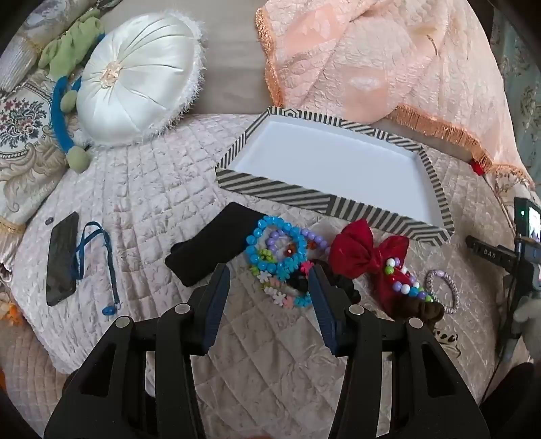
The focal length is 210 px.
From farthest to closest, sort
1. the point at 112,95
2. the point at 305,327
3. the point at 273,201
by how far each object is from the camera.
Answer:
the point at 112,95
the point at 273,201
the point at 305,327

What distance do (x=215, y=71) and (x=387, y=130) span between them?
17.73 inches

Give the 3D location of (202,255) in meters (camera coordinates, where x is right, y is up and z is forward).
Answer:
(-0.060, -0.032, 0.183)

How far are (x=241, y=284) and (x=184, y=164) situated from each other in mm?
234

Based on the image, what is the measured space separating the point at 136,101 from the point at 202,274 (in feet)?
1.27

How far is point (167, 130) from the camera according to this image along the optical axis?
39.9 centimetres

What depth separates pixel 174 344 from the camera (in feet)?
0.18

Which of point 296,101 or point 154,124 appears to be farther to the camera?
point 296,101

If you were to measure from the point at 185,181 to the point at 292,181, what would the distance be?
159 millimetres

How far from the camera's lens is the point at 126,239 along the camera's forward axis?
0.722 ft

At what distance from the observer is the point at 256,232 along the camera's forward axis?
0.650 ft

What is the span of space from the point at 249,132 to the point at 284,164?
0.274 feet

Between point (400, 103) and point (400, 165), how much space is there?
0.550 ft

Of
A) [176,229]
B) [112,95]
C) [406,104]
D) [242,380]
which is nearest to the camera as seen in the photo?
[242,380]

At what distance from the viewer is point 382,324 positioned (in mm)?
69

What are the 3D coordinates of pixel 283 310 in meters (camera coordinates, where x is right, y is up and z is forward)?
(0.014, -0.081, 0.178)

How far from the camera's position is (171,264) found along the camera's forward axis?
0.591ft

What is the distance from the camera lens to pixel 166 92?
326mm

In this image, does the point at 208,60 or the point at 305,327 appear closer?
the point at 305,327

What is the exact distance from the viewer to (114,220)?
9.12 inches

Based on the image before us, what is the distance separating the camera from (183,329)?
67 millimetres

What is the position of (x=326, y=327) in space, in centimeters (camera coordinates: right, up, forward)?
(2.5, -4.4, 7.7)

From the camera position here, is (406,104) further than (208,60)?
No
